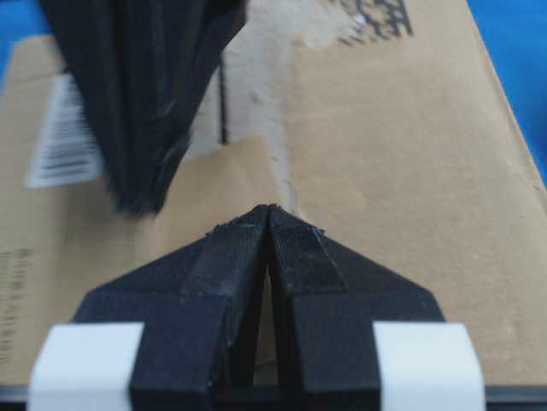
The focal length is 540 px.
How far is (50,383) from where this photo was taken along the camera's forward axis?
0.202 feet

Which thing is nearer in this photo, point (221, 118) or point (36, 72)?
point (221, 118)

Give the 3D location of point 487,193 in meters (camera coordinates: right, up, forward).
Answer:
(0.073, 0.003, 0.178)

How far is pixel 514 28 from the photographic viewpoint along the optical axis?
36.1 centimetres

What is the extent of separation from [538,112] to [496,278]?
199 millimetres

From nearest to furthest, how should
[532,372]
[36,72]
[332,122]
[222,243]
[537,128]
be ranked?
[222,243] < [532,372] < [332,122] < [36,72] < [537,128]

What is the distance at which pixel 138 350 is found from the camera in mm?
65

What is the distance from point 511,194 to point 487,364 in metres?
0.06

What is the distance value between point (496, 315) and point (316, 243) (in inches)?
3.14

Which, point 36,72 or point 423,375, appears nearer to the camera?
point 423,375

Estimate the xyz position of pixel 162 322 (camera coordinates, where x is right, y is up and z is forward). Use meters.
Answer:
(-0.013, -0.015, 0.069)

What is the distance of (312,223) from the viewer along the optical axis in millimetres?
183

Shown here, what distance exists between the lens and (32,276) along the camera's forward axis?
19.1 centimetres

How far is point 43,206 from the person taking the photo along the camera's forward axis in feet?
0.68

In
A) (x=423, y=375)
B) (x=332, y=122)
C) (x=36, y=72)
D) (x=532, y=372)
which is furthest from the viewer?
(x=36, y=72)

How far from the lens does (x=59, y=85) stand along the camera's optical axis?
0.798 feet

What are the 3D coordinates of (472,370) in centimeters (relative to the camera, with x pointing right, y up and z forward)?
(2.4, -1.9, 6.2)

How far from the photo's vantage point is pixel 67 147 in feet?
0.73

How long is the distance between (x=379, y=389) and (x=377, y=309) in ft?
0.04

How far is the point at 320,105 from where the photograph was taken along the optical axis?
8.27 inches

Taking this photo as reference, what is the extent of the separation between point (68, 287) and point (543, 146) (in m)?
0.26

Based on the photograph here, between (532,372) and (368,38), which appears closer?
(532,372)
